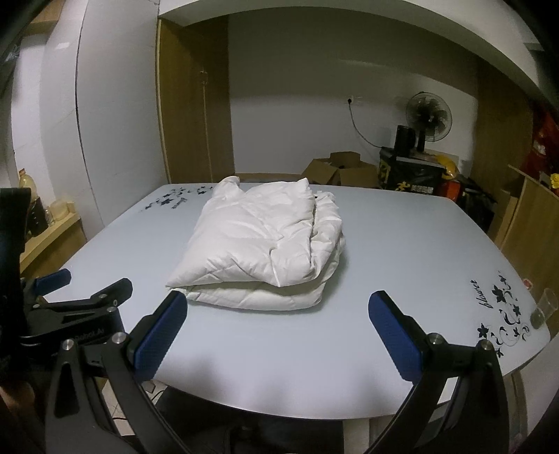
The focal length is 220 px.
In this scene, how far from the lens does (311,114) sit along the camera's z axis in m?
1.78

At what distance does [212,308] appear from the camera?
33.4 cm

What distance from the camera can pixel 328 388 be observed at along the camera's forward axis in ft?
0.71

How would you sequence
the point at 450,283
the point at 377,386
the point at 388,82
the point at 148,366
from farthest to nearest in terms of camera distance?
the point at 388,82, the point at 450,283, the point at 377,386, the point at 148,366

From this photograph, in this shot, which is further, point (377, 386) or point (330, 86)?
point (330, 86)

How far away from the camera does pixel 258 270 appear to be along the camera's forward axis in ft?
0.95

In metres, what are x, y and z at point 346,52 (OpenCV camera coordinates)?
(0.626, -1.645, 1.388)

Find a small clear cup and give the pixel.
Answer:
(543,309)

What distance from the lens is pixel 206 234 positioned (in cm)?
34.6

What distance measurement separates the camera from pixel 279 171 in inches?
82.52

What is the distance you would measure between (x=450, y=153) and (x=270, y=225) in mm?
2410

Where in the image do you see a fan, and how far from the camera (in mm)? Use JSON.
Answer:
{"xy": [428, 119], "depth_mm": 1300}

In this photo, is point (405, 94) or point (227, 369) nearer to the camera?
point (227, 369)

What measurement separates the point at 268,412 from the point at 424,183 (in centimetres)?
187.2

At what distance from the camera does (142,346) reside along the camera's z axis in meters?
0.06

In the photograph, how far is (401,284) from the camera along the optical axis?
0.37 m

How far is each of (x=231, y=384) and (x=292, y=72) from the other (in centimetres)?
216.6

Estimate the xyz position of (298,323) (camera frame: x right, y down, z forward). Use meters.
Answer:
(0.033, 0.144, 0.314)

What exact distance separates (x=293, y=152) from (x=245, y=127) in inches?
21.19
